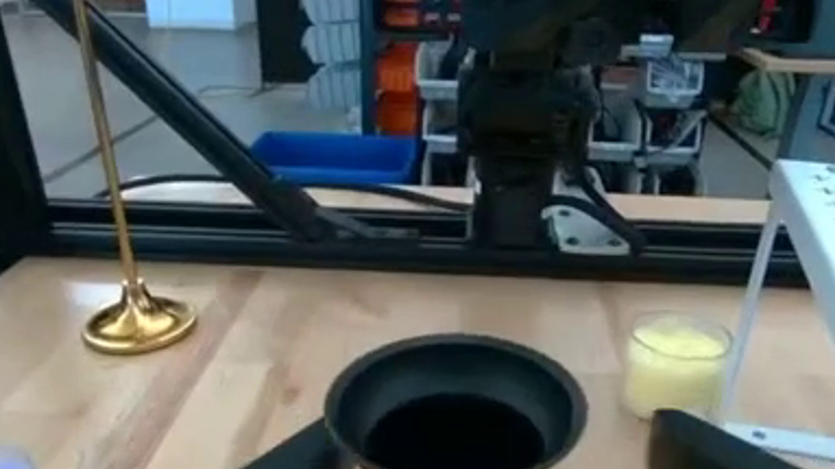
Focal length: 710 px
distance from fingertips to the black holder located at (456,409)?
0.5 inches
